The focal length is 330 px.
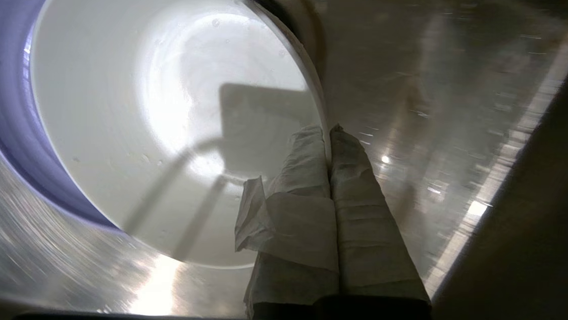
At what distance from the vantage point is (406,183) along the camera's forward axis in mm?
273

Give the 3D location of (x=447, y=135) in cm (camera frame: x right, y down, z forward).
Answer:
(13.3, -2.0, 25.9)

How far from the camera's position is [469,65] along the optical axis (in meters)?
0.241

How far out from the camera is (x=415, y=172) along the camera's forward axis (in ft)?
0.883

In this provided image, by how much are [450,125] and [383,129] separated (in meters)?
0.054

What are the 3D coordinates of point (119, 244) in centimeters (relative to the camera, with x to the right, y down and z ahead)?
(-14.0, 7.2, 28.0)

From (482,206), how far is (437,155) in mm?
62

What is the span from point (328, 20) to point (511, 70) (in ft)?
0.479

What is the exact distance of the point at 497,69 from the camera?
0.242 m

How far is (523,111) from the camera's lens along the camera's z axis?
0.252 metres

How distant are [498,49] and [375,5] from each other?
100 millimetres

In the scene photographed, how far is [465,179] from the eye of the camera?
0.271 metres

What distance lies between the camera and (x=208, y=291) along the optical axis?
0.300m

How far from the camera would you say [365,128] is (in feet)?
0.839

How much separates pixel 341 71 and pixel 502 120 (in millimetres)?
139

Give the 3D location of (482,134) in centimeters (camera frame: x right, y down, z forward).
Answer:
(16.2, -2.1, 25.9)

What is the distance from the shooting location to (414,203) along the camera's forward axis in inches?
11.01

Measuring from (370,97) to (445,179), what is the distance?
9.8 cm
